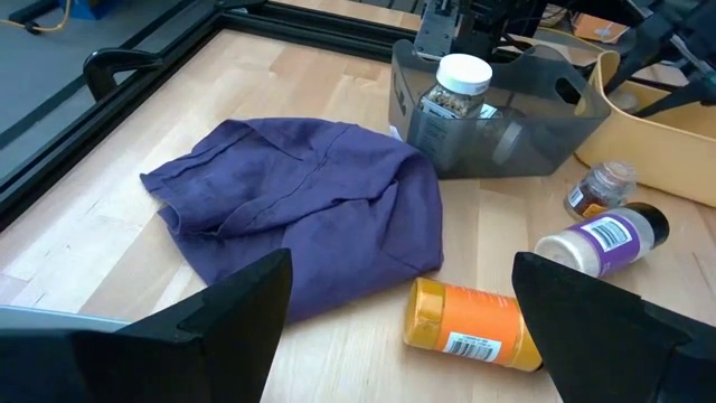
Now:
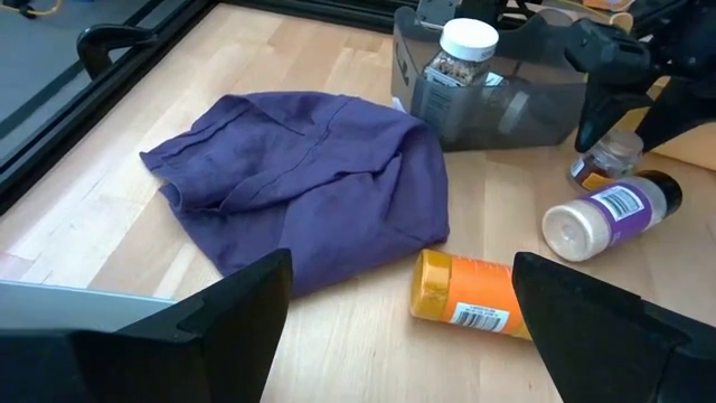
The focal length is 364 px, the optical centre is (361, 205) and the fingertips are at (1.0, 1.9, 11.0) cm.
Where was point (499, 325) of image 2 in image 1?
[492, 355]
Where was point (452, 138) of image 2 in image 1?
[447, 166]
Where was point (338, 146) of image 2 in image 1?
[336, 172]
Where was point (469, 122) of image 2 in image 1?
[464, 151]
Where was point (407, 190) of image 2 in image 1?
[403, 218]
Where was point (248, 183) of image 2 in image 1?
[247, 207]
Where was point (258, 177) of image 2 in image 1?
[257, 201]
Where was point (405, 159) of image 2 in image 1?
[401, 187]
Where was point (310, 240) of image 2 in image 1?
[306, 265]
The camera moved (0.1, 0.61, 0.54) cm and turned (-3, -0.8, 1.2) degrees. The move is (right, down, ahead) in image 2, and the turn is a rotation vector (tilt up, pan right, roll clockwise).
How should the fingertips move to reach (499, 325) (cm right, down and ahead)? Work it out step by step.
Same point in image 1: (492, 355)
Lens distortion: small
Without the rotation = (492, 355) rotated by (3, 0.8, -1.2) degrees = (498, 331)
Shift in y = 331 - 325 = 6 px, too small to triangulate
Estimated depth ≈ 23.5 cm
Right of the camera = (x - centre x) · depth / focal length = (499 - 361) · 23.5 / 364 = 8.9 cm
Down from the camera = (y - centre y) · depth / focal length = (325 - 205) · 23.5 / 364 = 7.7 cm
Offset = (right, down, depth) - fingertips = (8.9, 7.7, 23.5) - (1.0, 1.9, 11.0) = (7.9, 5.8, 12.5) cm
Between the fingers? no
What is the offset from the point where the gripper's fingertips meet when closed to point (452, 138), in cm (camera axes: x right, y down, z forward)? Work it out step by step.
Same point in image 1: (447, 166)
Lens distortion: small
Without the rotation = (447, 166) rotated by (3, 0.8, -1.2) degrees = (452, 145)
Shift in y = 145 - 138 = 7 px, too small to triangulate
Estimated depth ≈ 35.1 cm
Right of the camera = (x - centre x) · depth / focal length = (452 - 361) · 35.1 / 364 = 8.8 cm
Down from the camera = (y - centre y) · depth / focal length = (138 - 205) · 35.1 / 364 = -6.5 cm
Offset = (right, down, depth) - fingertips = (8.8, -6.5, 35.1) - (1.0, 1.9, 11.0) = (7.8, -8.4, 24.1) cm
Between the fingers? no
